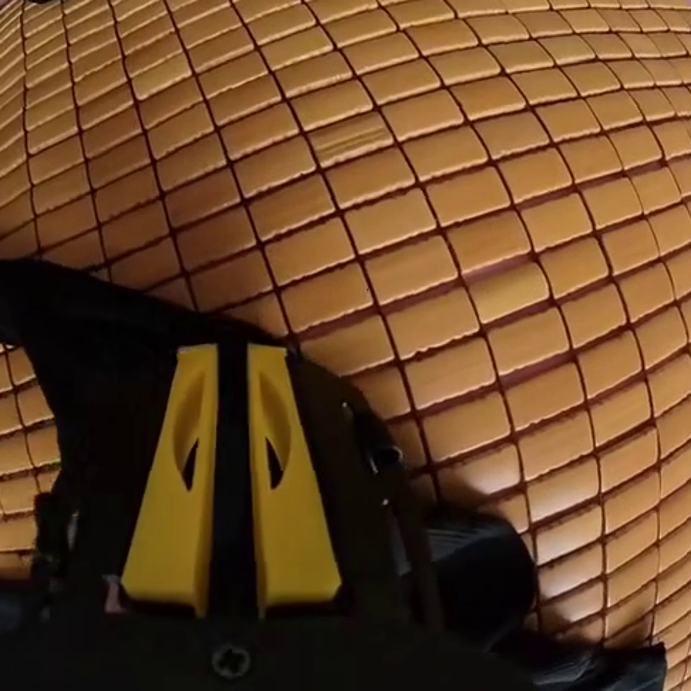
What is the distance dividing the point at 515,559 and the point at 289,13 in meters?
0.30

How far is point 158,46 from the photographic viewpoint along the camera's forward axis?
0.18 m

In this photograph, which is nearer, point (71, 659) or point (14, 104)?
point (71, 659)

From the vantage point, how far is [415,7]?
0.599 feet

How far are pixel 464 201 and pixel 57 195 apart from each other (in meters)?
0.21

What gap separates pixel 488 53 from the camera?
18.0 centimetres

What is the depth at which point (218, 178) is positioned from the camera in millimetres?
173

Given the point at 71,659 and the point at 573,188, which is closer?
the point at 71,659

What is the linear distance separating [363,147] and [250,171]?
54mm

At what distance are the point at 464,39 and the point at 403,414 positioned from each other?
0.20m

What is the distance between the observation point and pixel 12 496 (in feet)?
0.53

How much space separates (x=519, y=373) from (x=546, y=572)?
9.4 centimetres

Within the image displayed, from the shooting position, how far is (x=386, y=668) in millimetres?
45

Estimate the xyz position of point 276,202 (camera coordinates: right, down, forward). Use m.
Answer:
(-0.029, -0.065, 0.172)

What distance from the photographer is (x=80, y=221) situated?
17.2 centimetres

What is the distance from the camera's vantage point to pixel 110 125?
17.7 centimetres

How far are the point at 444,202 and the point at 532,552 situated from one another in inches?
6.30

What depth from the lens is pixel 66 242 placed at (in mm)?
171

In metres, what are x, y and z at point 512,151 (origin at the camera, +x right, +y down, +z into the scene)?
(0.084, -0.090, 0.175)

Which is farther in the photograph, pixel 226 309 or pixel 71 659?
pixel 226 309

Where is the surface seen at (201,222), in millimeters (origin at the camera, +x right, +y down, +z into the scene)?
(-65, -58, 172)
